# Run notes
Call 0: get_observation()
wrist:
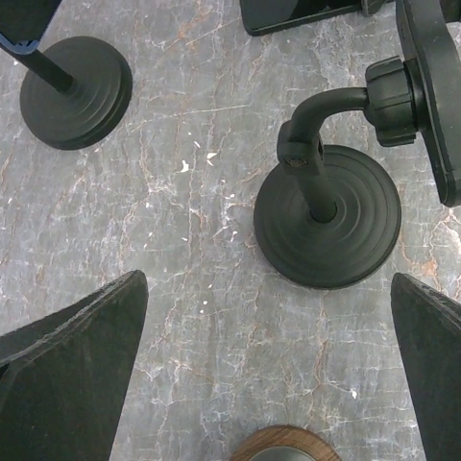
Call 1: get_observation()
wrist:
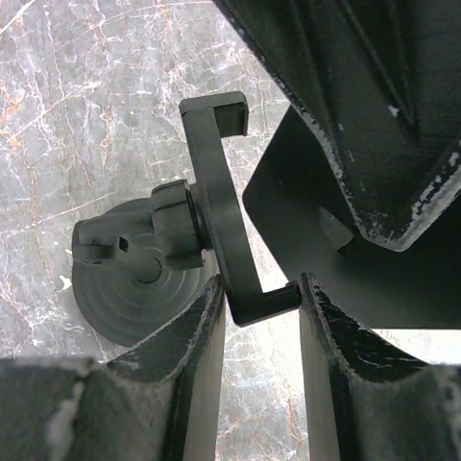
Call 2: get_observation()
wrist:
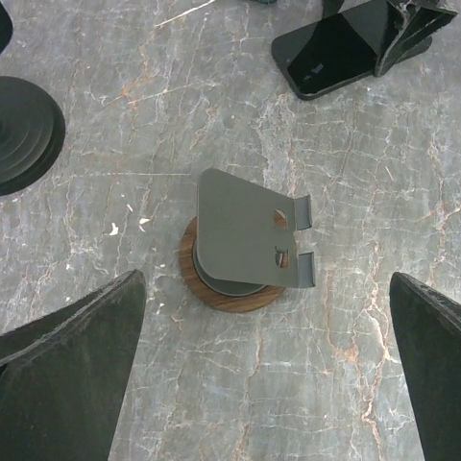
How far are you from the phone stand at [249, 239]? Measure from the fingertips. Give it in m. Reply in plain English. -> Approximately 0.119 metres.
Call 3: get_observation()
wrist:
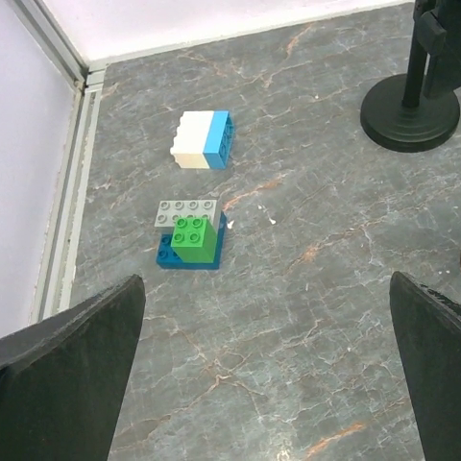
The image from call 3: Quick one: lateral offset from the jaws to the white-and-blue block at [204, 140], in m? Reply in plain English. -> 0.078 metres to the left to line up with the white-and-blue block at [204, 140].
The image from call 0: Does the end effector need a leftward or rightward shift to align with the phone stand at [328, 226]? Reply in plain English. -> From what I can see, right.
